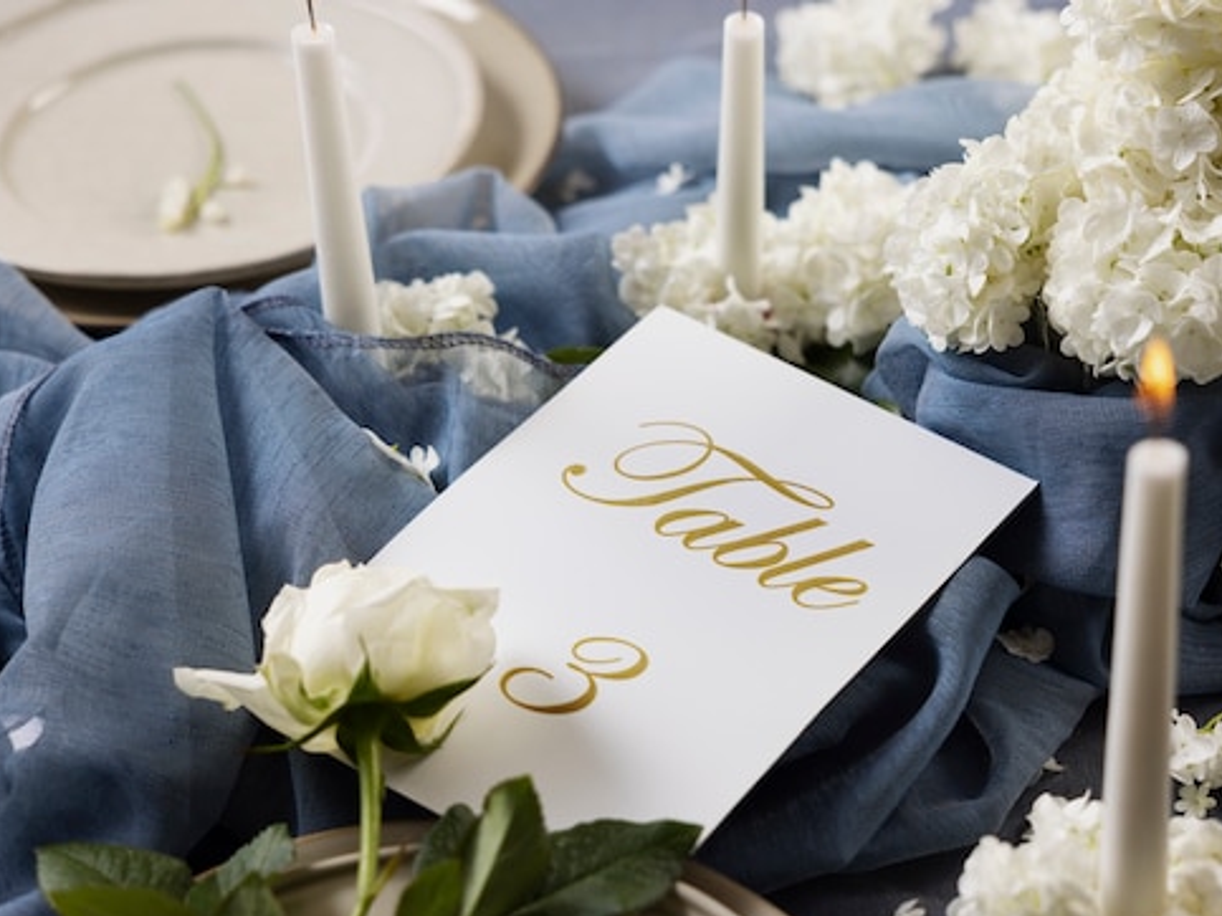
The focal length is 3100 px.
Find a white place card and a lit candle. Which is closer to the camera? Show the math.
White place card: pixel (684, 573), depth ≈ 97.4 cm
Lit candle: pixel (1144, 674), depth ≈ 77.9 cm
Comparison: 77.9 < 97.4
Answer: lit candle
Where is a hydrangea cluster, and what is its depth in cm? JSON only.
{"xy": [790, 264], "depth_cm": 111.3}
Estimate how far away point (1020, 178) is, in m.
0.986
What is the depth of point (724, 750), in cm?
91.4
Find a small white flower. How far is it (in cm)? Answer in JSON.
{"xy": [357, 654], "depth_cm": 87.4}
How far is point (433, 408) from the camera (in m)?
1.055
